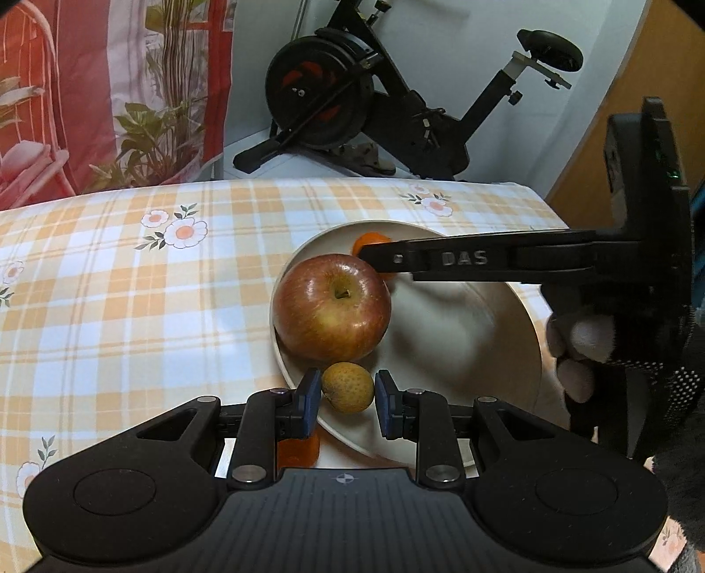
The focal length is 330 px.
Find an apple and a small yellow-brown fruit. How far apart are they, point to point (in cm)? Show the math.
Apple: pixel (331, 305), depth ~ 16.5 cm
Small yellow-brown fruit: pixel (346, 385), depth ~ 14.6 cm
Difference in the image plane ~ 3.7 cm
Depth difference = 16.5 - 14.6 = 1.9 cm
Straight-line distance = sqrt(difference in the image plane**2 + depth difference**2) = sqrt(3.7**2 + 1.9**2) = 4.2 cm
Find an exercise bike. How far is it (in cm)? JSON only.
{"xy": [321, 96], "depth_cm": 104.5}
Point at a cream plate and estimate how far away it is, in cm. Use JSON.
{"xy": [461, 341], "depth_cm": 23.9}
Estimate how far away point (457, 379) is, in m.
0.22
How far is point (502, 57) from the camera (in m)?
0.88
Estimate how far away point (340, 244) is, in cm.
25.2
